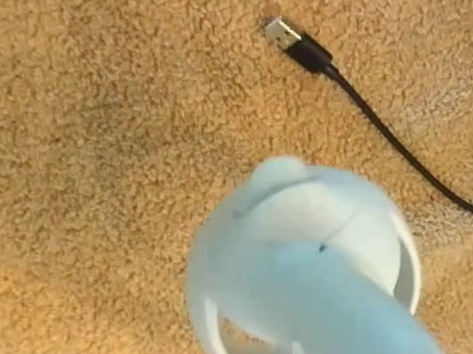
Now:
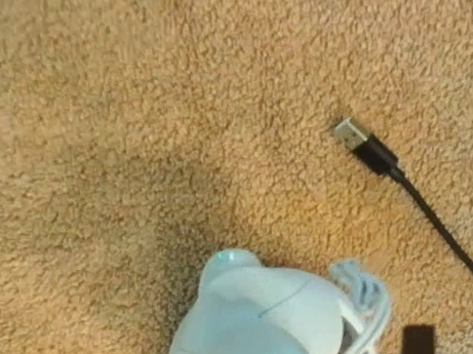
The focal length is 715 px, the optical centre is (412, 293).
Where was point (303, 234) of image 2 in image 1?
[246, 140]
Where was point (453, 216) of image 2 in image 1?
[388, 109]
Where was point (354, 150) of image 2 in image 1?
[287, 50]
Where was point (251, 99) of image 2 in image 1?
[176, 3]
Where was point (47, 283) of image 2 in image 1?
out of view
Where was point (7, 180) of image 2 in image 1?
out of view
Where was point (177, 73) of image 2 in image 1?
out of view
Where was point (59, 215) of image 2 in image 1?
out of view
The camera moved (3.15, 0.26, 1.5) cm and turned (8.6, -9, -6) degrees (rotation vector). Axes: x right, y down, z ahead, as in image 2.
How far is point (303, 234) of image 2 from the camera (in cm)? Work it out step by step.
Match in image 1: (246, 140)
Lens distortion: small
With the camera's turn undone = (246, 140) rotated by (-8.6, 9, 6) degrees = (374, 242)
Parallax in x = 374 − 303 = 71 px
Pixels from centre = 374 − 412 = -38 px
Depth = (focal length × move right − pixels from centre × move ahead) ÷ parallax = (715 × 3.15 − (-38) × 1.5) ÷ 71 = (2252.25 − (-57)) ÷ 71 = 2309.25 ÷ 71 = 32.5 cm
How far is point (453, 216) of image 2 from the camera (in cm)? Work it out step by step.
Match in image 1: (388, 109)
Lens distortion: small
With the camera's turn undone = (388, 109) rotated by (-8.6, 9, 6) degrees = (513, 223)
Parallax in x = 513 − 453 = 60 px
Pixels from centre = 513 − 412 = 101 px
Depth = (focal length × move right − pixels from centre × move ahead) ÷ parallax = (715 × 3.15 − 101 × 1.5) ÷ 60 = (2252.25 − 151.5) ÷ 60 = 2100.75 ÷ 60 = 35.0 cm
